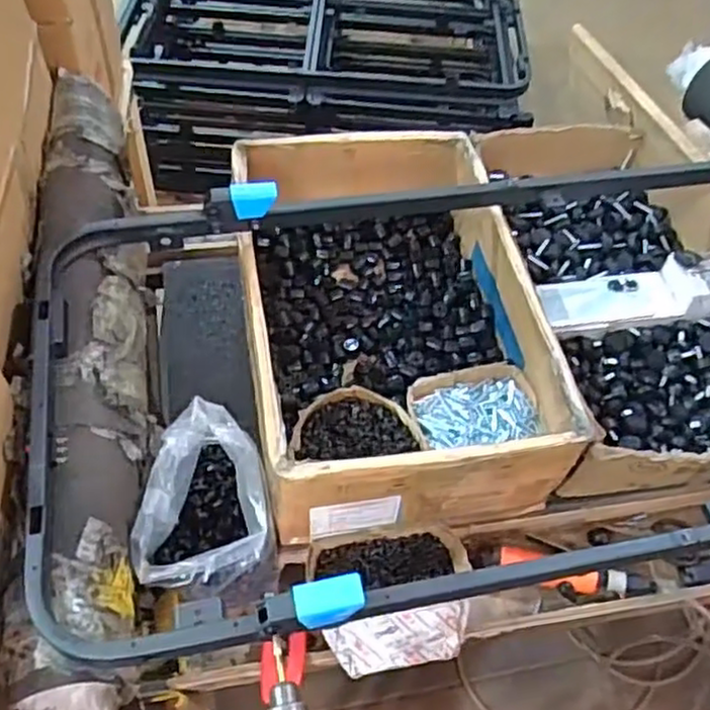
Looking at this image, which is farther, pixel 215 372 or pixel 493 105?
pixel 493 105

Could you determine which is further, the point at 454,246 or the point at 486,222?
the point at 454,246

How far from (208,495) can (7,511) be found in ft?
0.690

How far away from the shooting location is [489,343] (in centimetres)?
100.3

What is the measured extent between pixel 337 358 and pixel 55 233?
0.390m

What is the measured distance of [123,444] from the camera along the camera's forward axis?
742mm

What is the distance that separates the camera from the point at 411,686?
1.413m

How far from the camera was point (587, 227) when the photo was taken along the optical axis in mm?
1177

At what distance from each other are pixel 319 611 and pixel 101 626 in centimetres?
20.2

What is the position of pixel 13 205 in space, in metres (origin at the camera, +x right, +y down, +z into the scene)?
(-0.389, -0.170, 0.823)

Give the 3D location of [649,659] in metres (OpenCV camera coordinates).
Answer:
(0.584, 0.604, 1.432)

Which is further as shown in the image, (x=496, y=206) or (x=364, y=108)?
(x=364, y=108)

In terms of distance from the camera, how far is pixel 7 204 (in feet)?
2.620

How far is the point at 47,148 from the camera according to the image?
3.172 ft

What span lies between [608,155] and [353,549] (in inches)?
30.84

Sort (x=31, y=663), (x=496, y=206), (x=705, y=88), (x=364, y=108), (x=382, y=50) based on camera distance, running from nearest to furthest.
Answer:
(x=31, y=663)
(x=496, y=206)
(x=705, y=88)
(x=364, y=108)
(x=382, y=50)

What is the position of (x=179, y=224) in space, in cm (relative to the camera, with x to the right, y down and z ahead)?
(-20.8, -15.5, 85.8)

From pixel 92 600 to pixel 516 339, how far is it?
59.5 cm

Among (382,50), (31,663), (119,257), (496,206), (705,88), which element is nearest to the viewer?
(31,663)

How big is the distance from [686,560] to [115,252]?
2.598 ft

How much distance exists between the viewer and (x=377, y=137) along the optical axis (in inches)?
41.32

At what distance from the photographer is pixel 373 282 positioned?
1.082 m

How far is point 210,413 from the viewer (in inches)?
30.93
